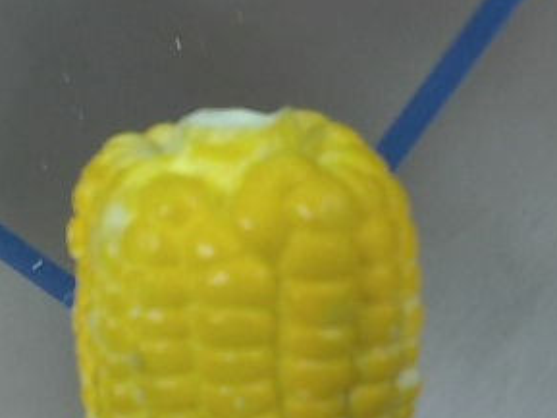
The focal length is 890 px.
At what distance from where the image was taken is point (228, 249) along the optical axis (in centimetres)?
10.9

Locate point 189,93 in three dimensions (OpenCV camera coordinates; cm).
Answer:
(-2.9, -3.8, 29.4)

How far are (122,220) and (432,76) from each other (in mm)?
208

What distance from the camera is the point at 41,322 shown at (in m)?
0.299

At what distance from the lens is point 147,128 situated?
294mm

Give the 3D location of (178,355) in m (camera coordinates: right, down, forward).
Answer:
(-0.013, 0.018, 0.112)

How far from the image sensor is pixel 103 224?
0.114m

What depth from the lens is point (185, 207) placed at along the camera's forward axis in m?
0.110

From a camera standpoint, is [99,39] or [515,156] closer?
[99,39]

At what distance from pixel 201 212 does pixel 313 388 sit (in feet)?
0.086

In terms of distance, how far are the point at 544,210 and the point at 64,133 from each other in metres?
0.162

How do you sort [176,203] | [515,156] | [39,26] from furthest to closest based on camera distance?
[515,156]
[39,26]
[176,203]

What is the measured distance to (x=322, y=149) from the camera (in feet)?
0.385

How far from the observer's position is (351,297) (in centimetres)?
11.3

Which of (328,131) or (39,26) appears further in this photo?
(39,26)

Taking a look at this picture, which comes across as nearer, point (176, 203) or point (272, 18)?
point (176, 203)

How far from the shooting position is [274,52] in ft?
0.969

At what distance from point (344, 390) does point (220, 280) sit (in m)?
0.022

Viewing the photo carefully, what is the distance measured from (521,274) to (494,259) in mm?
11

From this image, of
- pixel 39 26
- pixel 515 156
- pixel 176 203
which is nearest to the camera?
pixel 176 203

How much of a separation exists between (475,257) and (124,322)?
21.7 centimetres

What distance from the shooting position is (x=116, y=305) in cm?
11.3

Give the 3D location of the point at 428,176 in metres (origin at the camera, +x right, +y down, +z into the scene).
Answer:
(0.049, -0.011, 0.307)
